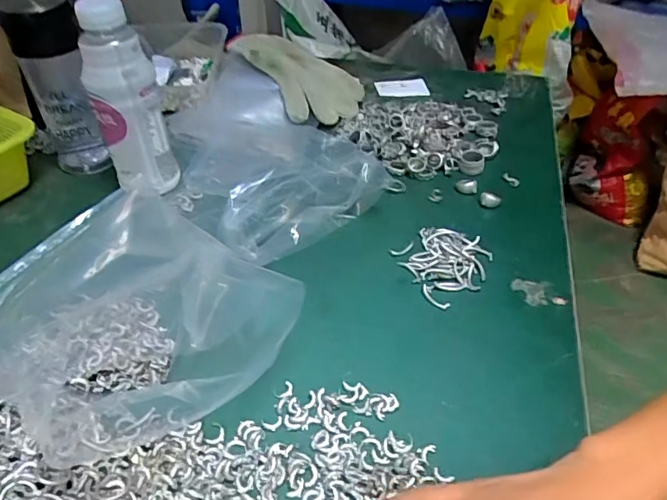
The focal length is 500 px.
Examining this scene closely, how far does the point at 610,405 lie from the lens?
1.21 meters

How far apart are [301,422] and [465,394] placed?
0.406 ft

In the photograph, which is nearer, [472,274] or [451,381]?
[451,381]

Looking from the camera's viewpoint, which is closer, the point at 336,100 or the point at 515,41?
the point at 336,100

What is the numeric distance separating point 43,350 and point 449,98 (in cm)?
61.3

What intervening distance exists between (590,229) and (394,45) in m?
0.87

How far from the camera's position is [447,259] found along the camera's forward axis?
471 millimetres

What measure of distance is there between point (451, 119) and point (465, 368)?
1.259 ft

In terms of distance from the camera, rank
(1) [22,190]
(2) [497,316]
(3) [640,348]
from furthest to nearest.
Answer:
1. (3) [640,348]
2. (1) [22,190]
3. (2) [497,316]

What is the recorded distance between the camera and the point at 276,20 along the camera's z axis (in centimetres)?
146.7

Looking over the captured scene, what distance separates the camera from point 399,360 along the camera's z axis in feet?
1.30

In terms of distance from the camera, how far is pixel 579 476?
27.5 centimetres

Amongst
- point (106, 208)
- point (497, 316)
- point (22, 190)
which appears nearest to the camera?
point (497, 316)

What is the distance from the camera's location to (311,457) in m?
0.34

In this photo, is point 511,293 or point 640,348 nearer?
point 511,293

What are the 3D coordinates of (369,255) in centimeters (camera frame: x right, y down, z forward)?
(3.5, 0.6, 48.2)

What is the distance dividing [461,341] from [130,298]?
284 mm

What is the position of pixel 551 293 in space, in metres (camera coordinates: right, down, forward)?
(0.195, 0.039, 0.448)

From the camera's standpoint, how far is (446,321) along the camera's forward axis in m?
0.43

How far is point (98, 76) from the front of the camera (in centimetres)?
45.7

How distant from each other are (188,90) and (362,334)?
0.45 metres

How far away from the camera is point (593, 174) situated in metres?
1.68

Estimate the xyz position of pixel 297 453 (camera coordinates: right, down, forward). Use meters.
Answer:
(-0.024, 0.137, 0.338)
